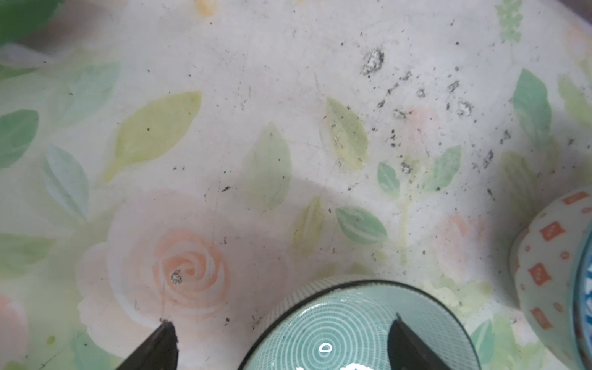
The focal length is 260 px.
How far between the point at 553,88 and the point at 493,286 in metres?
0.138

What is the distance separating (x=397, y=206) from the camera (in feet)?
0.553

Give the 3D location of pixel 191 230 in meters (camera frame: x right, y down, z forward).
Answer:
(-0.059, 0.024, 0.142)

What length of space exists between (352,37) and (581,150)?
0.189 meters

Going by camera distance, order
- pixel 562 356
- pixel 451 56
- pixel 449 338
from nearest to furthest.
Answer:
pixel 449 338 < pixel 562 356 < pixel 451 56

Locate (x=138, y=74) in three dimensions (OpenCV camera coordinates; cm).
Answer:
(-8.4, -5.5, 13.5)

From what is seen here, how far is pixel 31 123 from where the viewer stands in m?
0.124

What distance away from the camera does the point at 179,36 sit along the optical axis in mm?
139

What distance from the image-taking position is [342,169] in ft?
0.526

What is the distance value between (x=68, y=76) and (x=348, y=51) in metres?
0.154

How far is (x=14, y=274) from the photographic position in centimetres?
12.3

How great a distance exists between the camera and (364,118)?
163 millimetres

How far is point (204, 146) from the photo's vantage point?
14.2 centimetres

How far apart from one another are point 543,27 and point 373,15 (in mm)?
128

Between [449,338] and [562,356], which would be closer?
[449,338]

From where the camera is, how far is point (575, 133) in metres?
0.198

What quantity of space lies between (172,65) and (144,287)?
0.115m

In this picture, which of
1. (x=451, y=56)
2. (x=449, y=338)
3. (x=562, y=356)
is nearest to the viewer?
(x=449, y=338)

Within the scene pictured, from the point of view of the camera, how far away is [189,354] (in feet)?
0.467

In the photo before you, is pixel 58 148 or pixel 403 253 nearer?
pixel 58 148

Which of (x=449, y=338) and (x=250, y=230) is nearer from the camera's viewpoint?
(x=449, y=338)

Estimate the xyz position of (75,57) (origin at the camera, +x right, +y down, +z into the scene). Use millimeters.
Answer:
(-114, -61, 128)

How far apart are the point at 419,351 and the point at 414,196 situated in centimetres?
10.8
